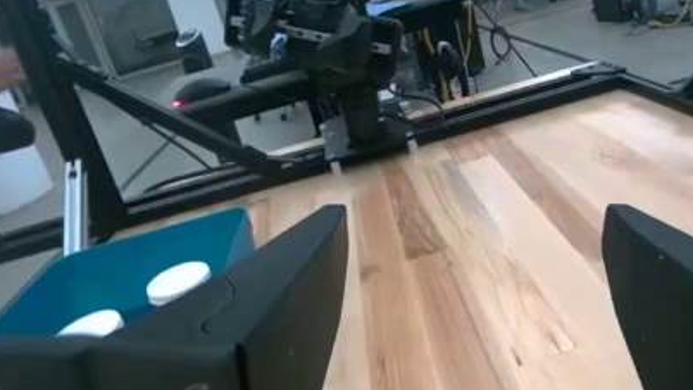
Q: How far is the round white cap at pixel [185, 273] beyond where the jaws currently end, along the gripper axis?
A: approx. 10.5 inches
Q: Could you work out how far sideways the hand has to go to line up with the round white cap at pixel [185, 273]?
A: 7.2 inches to the left
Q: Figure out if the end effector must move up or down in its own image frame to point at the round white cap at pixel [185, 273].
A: down
